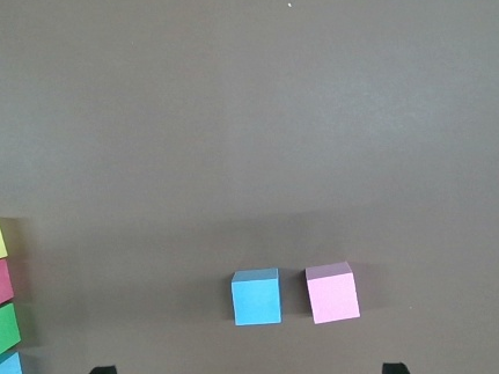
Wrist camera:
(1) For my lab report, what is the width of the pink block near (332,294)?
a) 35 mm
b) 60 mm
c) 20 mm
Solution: b
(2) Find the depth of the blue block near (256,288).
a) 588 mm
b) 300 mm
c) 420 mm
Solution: a
